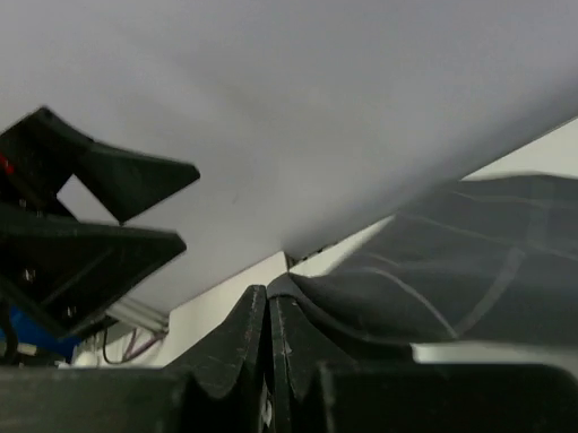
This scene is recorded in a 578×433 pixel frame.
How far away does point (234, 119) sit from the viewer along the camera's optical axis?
1.841 ft

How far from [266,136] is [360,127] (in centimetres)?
12.5

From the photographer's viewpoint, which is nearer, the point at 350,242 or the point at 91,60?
the point at 91,60

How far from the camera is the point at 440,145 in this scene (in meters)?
0.644

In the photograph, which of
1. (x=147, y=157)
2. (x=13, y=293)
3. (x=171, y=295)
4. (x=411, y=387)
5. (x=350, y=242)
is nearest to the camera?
(x=411, y=387)

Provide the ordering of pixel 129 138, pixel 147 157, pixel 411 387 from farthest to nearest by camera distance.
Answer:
pixel 129 138
pixel 147 157
pixel 411 387

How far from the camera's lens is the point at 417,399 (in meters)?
0.032

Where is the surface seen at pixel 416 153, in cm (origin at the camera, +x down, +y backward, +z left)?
(-9.0, -64.9, -18.2)

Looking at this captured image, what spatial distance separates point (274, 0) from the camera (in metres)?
0.464

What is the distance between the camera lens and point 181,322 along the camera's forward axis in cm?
79.5

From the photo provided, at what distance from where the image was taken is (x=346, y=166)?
649mm

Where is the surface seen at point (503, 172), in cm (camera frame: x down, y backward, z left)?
(-5.6, -58.4, -27.5)

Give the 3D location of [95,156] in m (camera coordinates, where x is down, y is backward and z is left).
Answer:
(-0.041, -0.296, 0.131)

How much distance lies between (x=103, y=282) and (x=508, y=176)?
522 millimetres

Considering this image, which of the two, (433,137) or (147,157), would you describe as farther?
(433,137)

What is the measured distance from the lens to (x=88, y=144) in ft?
0.970

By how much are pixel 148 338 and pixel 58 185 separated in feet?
1.952

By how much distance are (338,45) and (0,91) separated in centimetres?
38.2

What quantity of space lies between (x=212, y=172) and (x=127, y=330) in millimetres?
427

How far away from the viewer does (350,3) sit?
478 mm

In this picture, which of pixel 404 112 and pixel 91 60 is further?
pixel 404 112

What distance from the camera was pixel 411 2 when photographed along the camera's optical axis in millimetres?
488

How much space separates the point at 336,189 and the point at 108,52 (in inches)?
14.30
